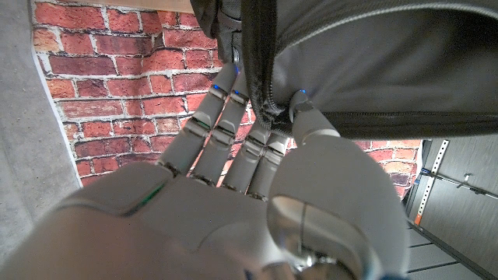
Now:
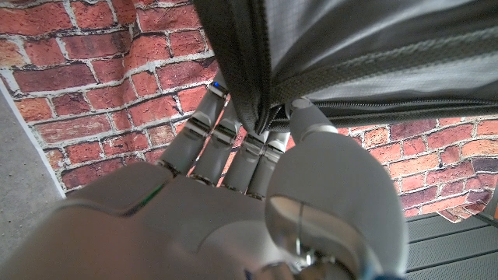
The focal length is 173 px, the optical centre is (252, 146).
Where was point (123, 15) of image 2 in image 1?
[148, 26]
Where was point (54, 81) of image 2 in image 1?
[80, 67]
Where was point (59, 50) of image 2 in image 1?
[90, 44]
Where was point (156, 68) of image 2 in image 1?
[173, 75]
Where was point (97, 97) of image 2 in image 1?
[115, 86]
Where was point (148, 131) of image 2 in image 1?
[156, 120]
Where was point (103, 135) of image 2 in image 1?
[115, 117]
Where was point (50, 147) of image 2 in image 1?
[69, 121]
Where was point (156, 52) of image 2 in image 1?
[174, 63]
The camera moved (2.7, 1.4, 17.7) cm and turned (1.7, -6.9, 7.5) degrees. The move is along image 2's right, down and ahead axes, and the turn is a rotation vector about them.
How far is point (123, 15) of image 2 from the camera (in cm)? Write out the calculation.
Same point in image 1: (148, 26)
Lens distortion: small, but non-square pixels can throw off triangulation
Depth ≈ 49.2 cm
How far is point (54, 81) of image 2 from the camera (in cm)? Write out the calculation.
Same point in image 1: (80, 67)
Lens distortion: small, but non-square pixels can throw off triangulation
Depth ≈ 50.0 cm
